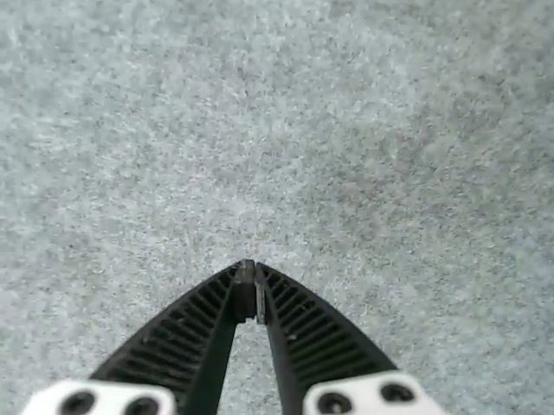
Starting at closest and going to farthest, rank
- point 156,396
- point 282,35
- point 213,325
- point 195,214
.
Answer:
point 156,396 < point 213,325 < point 282,35 < point 195,214

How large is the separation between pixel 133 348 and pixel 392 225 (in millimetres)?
110

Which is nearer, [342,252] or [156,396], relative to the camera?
[156,396]

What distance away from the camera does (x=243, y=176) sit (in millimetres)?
158

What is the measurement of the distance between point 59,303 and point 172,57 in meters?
0.121

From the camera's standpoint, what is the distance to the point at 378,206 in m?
0.158

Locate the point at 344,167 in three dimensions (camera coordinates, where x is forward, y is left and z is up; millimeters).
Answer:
(154, -30, 15)

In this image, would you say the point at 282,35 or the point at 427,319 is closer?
the point at 282,35

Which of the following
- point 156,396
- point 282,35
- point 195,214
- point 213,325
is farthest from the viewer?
point 195,214

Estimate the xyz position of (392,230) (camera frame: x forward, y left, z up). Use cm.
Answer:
(16.0, -5.1, -1.0)

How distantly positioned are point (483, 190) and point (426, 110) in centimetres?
3.9

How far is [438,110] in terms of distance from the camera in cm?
14.6

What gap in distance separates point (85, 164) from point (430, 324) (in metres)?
0.161

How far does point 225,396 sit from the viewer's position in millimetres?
192

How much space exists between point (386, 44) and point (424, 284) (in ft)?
0.318

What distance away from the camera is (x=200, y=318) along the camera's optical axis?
4.05 inches

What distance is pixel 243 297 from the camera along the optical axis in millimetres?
119

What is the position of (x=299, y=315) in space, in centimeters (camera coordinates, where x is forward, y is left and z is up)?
(10.3, -0.8, -2.9)

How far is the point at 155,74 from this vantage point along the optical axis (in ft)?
0.487

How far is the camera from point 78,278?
0.580 feet

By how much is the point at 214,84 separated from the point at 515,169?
119 mm

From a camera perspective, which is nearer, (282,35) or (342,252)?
(282,35)

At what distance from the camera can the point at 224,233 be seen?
165 mm
